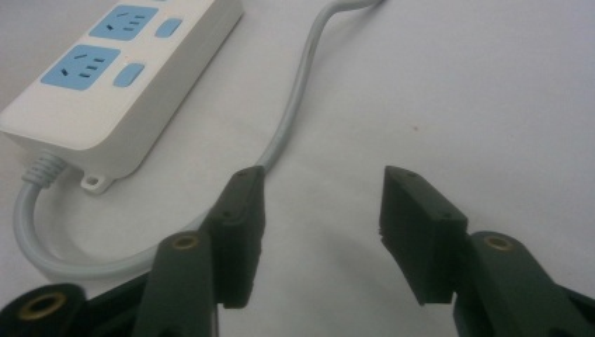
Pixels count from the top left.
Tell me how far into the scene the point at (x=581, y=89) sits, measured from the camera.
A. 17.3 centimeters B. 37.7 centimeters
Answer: A. 17.3 centimeters
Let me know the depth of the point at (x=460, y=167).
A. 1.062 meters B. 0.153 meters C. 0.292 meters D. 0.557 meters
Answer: B. 0.153 meters
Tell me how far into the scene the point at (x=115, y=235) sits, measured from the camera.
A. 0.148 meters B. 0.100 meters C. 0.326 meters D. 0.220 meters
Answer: A. 0.148 meters
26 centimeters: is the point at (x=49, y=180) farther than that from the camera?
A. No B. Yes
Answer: A. No
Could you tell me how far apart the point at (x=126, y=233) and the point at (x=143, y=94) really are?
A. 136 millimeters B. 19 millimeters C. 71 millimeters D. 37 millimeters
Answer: C. 71 millimeters
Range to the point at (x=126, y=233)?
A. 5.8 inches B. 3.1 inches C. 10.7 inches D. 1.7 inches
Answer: A. 5.8 inches
